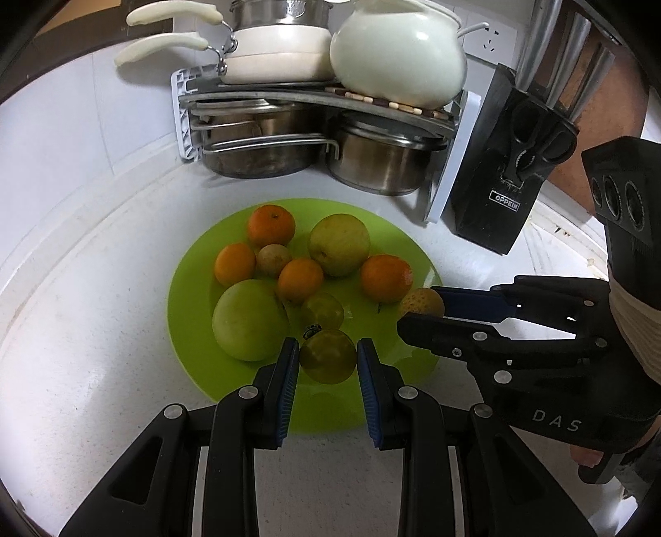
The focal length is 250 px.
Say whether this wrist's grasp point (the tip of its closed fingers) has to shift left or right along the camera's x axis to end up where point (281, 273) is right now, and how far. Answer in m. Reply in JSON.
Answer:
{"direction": "left", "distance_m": 0.033}

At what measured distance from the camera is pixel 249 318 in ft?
0.439

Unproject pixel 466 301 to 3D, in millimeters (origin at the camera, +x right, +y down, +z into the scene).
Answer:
(82, 12, 135)

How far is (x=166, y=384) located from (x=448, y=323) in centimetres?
18.1

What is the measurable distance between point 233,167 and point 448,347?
33.2 cm

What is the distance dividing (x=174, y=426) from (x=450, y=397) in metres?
0.174

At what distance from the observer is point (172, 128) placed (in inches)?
12.08

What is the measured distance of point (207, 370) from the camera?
13.8cm

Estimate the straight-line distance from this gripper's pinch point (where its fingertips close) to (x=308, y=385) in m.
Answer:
0.035

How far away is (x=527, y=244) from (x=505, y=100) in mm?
242

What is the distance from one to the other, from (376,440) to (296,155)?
1.119 feet

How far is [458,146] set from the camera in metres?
0.193

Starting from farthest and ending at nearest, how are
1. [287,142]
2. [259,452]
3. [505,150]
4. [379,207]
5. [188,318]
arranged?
1. [379,207]
2. [287,142]
3. [505,150]
4. [188,318]
5. [259,452]

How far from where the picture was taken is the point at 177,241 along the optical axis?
234mm

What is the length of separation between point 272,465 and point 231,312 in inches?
3.77

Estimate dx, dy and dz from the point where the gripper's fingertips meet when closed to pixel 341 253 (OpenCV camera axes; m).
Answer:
(0.010, -0.055, 0.057)

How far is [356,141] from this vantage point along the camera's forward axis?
0.277m

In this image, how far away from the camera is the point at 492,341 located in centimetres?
8.8

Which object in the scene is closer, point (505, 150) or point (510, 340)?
point (510, 340)

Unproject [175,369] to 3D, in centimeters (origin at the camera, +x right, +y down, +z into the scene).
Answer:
(-10.8, 6.3, 15.0)

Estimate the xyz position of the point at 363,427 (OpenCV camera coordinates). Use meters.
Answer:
(0.023, 0.093, 0.141)

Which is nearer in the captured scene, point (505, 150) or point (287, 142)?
point (505, 150)

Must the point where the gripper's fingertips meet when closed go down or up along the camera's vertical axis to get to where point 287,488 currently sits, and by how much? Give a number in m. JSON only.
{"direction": "down", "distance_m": 0.087}

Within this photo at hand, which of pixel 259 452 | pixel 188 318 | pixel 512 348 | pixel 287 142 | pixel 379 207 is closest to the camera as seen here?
pixel 512 348

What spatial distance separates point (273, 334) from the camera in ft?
0.462

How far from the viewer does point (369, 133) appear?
260 mm

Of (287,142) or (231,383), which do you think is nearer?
(231,383)
